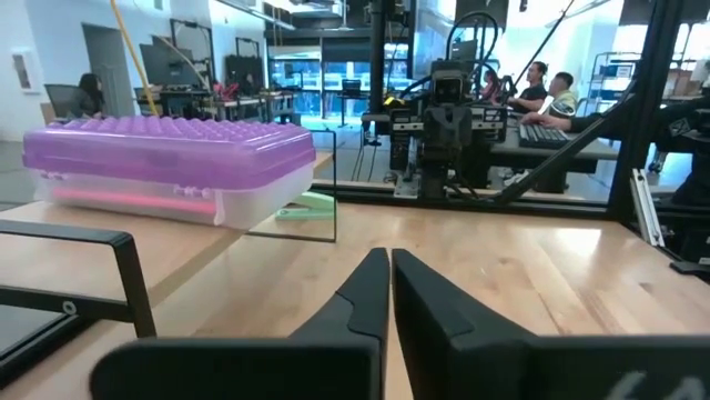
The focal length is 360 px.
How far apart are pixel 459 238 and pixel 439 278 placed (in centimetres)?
55.5

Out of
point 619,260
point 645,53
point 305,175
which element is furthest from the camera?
point 645,53

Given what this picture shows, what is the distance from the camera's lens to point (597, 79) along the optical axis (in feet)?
13.437

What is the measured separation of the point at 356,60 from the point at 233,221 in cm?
469.6

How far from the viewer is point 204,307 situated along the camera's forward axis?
41.2 cm

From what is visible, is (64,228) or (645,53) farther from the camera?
(645,53)

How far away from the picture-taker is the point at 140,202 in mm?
262

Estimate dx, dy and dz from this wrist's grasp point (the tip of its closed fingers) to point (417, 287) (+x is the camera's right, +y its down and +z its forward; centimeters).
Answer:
(0.3, -0.1, -3.1)

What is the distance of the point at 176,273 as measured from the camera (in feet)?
0.650

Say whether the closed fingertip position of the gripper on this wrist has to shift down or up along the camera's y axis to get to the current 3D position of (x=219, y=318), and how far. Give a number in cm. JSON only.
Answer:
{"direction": "down", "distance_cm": 10.7}

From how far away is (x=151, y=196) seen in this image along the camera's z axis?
257mm

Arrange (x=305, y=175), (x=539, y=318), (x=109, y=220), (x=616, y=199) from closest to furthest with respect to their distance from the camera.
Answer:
1. (x=109, y=220)
2. (x=305, y=175)
3. (x=539, y=318)
4. (x=616, y=199)

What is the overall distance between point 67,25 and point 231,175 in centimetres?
574.7

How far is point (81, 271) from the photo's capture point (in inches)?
7.36

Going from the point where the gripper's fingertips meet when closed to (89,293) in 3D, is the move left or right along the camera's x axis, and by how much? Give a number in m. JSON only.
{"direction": "left", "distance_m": 0.139}

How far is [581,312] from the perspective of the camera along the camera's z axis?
0.411 meters

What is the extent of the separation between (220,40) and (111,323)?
16.632 feet

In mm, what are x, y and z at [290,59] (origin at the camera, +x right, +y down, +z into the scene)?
(-886, -1879, 4677)

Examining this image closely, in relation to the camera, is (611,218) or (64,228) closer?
(64,228)

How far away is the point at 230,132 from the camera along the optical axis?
0.273 metres

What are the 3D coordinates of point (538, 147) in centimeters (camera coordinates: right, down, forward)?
(52.5, -16.4, 103.9)

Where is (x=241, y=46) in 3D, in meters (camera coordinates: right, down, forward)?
(-1.555, -2.097, 4.764)

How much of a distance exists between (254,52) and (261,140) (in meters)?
5.194

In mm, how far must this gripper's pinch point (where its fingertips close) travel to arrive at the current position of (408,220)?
585

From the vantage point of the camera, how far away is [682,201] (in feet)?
2.373

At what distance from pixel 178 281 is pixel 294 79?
16.028 feet

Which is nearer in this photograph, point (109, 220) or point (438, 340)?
point (438, 340)
